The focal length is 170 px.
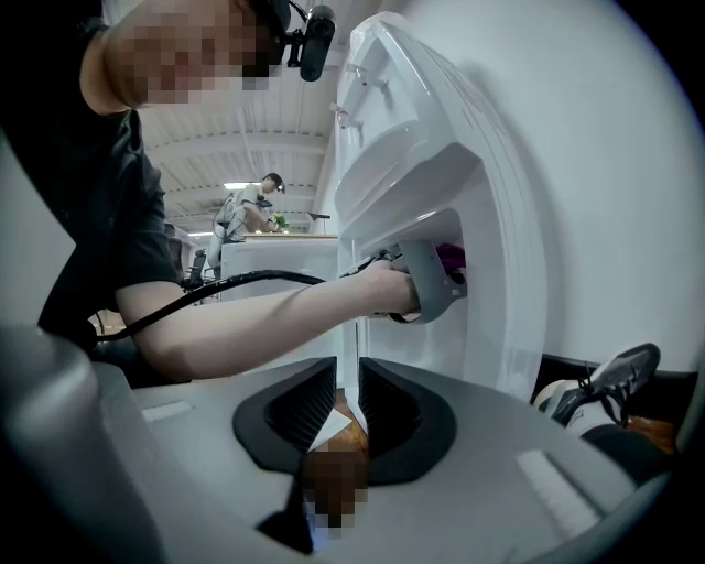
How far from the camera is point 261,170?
2612 mm

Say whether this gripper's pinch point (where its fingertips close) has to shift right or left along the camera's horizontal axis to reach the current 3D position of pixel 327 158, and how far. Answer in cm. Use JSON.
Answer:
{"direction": "left", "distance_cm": 40.0}

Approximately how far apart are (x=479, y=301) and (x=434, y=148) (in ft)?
0.462

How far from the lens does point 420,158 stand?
127mm

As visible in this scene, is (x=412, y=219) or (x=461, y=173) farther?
(x=412, y=219)

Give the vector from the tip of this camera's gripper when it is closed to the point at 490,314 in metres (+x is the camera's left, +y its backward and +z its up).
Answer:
(-0.125, -0.011, 0.023)

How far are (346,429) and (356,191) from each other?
462 mm

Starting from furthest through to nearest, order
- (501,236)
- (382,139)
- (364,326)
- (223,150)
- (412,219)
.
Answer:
(223,150), (364,326), (412,219), (382,139), (501,236)

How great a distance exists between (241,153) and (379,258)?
335.8 cm

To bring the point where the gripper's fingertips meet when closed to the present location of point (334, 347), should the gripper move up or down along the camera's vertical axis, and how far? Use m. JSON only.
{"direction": "down", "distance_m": 0.108}

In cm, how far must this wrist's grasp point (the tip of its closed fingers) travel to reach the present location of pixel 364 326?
25.2

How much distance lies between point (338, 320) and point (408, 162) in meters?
0.176

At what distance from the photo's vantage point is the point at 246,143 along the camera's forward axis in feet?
5.932

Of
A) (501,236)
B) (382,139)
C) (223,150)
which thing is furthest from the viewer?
(223,150)

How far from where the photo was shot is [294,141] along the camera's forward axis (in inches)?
80.19

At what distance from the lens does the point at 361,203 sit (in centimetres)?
23.6

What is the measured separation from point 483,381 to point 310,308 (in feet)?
0.602

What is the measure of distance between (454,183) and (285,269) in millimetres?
340

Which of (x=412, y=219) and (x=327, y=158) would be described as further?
(x=327, y=158)

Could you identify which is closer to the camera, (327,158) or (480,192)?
(480,192)

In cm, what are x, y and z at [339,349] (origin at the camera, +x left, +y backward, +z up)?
(3.2, -37.7, -16.6)

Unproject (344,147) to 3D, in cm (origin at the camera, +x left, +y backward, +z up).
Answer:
(2.2, -34.4, 32.6)

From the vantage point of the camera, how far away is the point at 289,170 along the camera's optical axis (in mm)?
2755

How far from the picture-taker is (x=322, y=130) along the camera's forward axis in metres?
2.013

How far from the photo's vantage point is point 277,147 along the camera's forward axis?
6.559 ft

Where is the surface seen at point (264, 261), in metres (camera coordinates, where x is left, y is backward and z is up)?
(0.196, -0.342, 0.041)

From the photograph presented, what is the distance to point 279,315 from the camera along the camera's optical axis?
154 mm
